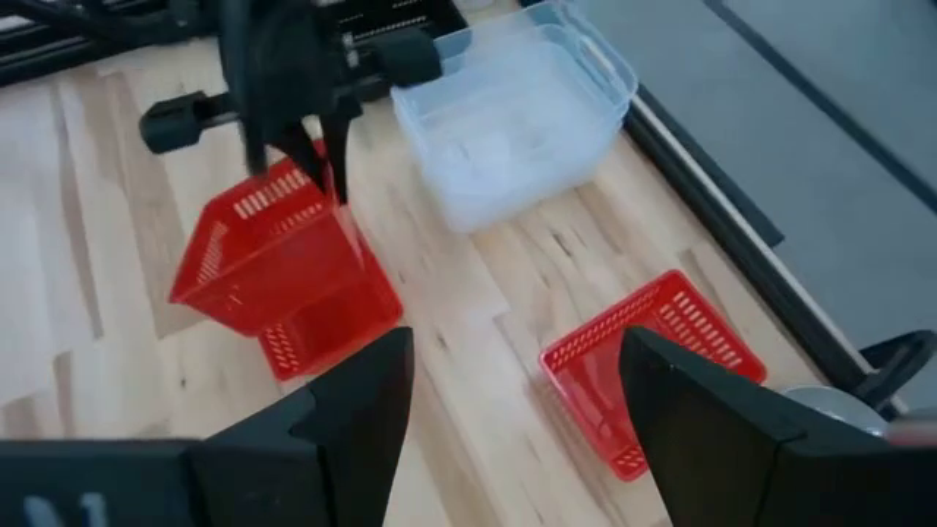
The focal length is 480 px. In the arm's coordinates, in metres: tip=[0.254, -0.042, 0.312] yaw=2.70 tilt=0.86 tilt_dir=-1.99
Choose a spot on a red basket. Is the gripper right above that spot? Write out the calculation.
Red basket: pixel (668, 308)
Where the gripper would land: (497, 479)
Offset right in the image ≈ 0.160 m
Offset up in the image ≈ 0.144 m
Image right, in the arm's axes = (cos(yaw), sin(yaw)) = (cos(2.70), sin(2.70)) = (-0.904, 0.427)
Image up, in the arm's axes = (-sin(yaw), cos(yaw)) = (-0.427, -0.904)
Move = offset right × image right + offset up × image up = 0.160 × (-0.904, 0.427) + 0.144 × (-0.427, -0.904) = (-0.206, -0.062) m
Goal = tip + move = (0.254, -0.042) + (-0.206, -0.062) = (0.048, -0.104) m
Length of the move = √((-0.206)² + (-0.062)²) = 0.215 m
Lined up (within 0.02 m)? 0.215 ≥ 0.02, so no
